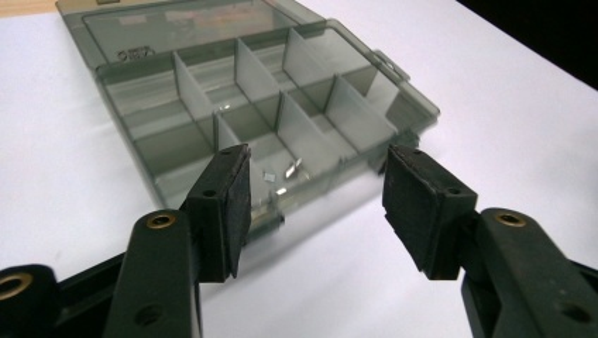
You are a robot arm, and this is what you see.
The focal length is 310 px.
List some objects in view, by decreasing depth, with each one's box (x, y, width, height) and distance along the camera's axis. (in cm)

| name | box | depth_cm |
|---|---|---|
| gray plastic compartment box | [58, 0, 381, 237] | 23.9 |
| small metal piece | [285, 158, 17, 22] | 21.5 |
| small metal piece | [147, 214, 29, 16] | 8.5 |
| small metal piece | [495, 213, 31, 14] | 8.2 |
| small metal piece | [0, 272, 32, 29] | 6.8 |

